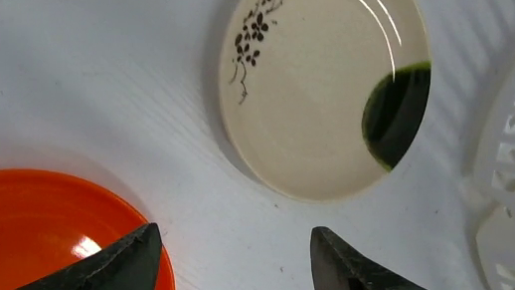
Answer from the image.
<question>sideways move needed to align with the orange plate near (13, 226)?</question>
<answer>left 11.2 centimeters</answer>
<question>What is the fingertip distance to the round cream plate near (327, 22)?</question>
<answer>16.2 centimeters</answer>
<question>With 4.2 centimeters more along my pointing direction, would I still be short of the orange plate near (13, 226)?</question>
<answer>no</answer>
